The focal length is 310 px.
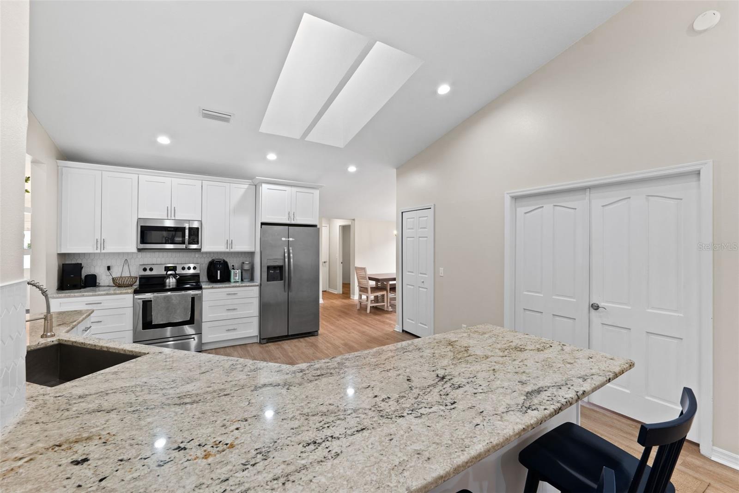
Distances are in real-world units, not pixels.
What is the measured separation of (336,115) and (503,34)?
6.98 feet

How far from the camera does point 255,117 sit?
338 centimetres

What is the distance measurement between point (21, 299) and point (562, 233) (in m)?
3.57

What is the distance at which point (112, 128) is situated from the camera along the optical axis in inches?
129

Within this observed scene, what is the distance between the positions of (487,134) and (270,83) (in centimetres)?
241

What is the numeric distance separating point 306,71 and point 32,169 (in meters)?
3.00

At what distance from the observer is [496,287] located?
347 centimetres

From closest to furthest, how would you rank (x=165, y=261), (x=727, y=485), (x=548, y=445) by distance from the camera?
(x=548, y=445)
(x=727, y=485)
(x=165, y=261)

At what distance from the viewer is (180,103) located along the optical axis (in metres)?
3.00

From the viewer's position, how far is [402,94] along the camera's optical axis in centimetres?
329

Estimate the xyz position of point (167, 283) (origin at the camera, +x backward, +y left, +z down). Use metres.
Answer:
(-4.06, 2.67, 0.49)

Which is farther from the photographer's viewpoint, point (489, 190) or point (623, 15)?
point (489, 190)

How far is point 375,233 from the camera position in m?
8.84

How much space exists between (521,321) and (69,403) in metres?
3.47

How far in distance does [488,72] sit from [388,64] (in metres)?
1.02

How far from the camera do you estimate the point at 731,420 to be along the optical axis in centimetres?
198

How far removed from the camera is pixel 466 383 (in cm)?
105

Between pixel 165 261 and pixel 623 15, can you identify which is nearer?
pixel 623 15

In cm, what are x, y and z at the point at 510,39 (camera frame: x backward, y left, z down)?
(-266, -122, -179)

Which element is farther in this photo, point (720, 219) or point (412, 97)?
point (412, 97)

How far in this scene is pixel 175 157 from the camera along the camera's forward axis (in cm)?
402

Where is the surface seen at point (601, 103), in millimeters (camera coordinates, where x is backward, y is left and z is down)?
(-2625, -1981, -1220)

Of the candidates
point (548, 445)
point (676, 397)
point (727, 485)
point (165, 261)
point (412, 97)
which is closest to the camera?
point (548, 445)
